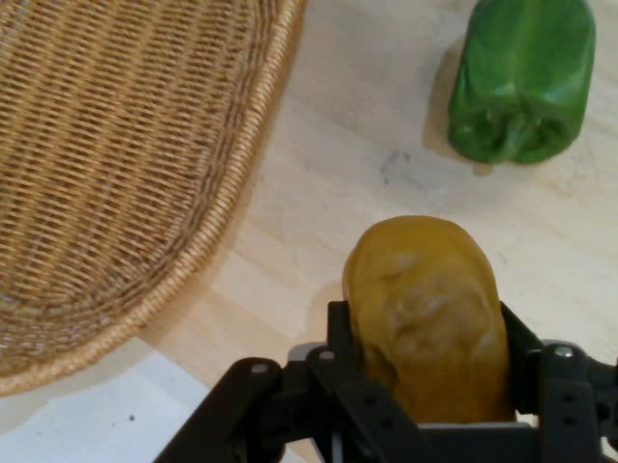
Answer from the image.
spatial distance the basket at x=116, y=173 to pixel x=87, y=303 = 0.077 m.
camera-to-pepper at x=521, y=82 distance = 0.266 m.
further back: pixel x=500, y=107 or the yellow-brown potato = Pixel x=500, y=107.
